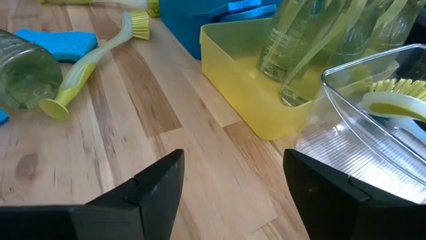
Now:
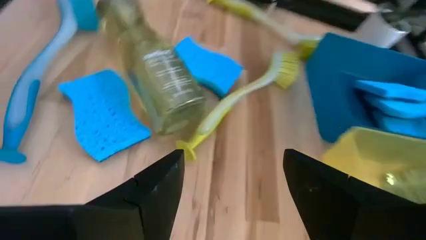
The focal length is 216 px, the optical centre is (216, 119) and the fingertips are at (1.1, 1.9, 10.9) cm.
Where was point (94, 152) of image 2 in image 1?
out of view
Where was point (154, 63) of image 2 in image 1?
out of view
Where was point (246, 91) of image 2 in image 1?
[106, 47]
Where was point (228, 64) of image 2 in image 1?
[81, 36]
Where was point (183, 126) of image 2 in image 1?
[45, 93]
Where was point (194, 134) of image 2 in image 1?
[58, 92]
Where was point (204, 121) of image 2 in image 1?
[65, 78]
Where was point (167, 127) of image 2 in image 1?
[24, 100]
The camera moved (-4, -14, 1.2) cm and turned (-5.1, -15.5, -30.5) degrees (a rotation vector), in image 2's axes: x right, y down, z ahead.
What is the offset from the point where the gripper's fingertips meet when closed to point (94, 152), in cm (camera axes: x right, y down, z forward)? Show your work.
In image 1: out of view, so can't triangulate
Estimated depth ~ 22.2 cm
Right of the camera ~ -12.7 cm
Down from the camera ~ 3.4 cm
Offset = (right, down, depth) - fingertips = (-12.7, 3.4, 22.2) - (1.1, 1.9, 10.9) = (-13.8, 1.5, 11.3) cm
Would closing now pinch that exact spot? no
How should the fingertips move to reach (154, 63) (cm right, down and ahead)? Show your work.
In image 1: out of view, so can't triangulate
Estimated depth ~ 23.8 cm
Right of the camera = (x - centre x) * depth / focal length = (154 - 216) * 23.8 / 216 = -6.8 cm
Down from the camera = (y - centre y) * depth / focal length = (63 - 119) * 23.8 / 216 = -6.2 cm
Offset = (right, down, depth) - fingertips = (-6.8, -6.2, 23.8) - (1.1, 1.9, 10.9) = (-7.9, -8.1, 12.9) cm
Would closing now pinch that exact spot? no
